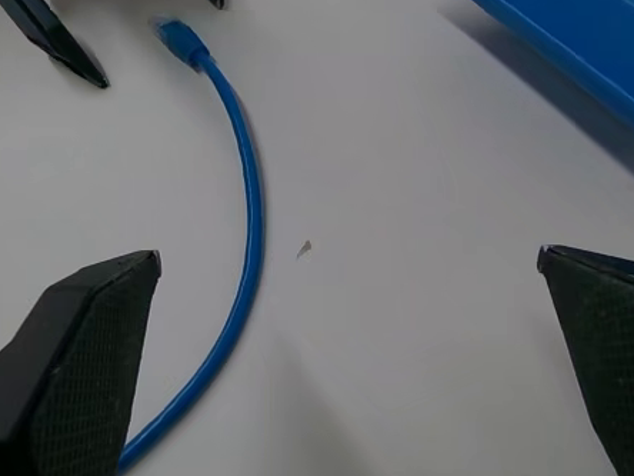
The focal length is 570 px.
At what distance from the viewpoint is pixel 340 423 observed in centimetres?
15.6

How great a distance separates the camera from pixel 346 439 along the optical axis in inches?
6.04

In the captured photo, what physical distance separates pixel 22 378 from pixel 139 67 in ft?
0.66

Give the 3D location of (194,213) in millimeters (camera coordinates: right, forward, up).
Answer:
(-43, 196, 9)

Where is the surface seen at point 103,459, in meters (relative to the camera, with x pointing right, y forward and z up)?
(-0.028, 0.073, -0.029)

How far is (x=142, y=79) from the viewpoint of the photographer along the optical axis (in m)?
0.23

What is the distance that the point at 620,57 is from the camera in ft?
0.54

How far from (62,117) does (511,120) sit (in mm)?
177

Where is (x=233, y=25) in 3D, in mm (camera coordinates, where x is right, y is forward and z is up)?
(-36, 241, 93)

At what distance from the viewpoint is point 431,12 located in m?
0.23

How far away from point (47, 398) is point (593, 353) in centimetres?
7.6

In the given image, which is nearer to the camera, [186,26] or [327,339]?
[327,339]

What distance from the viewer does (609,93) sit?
0.17 metres

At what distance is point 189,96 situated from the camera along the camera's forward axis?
22.5cm

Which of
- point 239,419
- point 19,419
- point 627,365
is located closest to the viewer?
point 19,419

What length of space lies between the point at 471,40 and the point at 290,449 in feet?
0.54

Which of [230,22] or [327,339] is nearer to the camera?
[327,339]

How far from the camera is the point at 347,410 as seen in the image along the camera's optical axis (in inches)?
6.18

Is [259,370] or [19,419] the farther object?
[259,370]

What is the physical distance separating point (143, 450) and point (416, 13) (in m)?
0.19

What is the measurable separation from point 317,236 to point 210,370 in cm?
5.5

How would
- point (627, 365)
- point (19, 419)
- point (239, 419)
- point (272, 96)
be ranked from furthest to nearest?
point (272, 96) → point (239, 419) → point (627, 365) → point (19, 419)

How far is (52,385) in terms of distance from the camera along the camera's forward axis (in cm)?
6.1
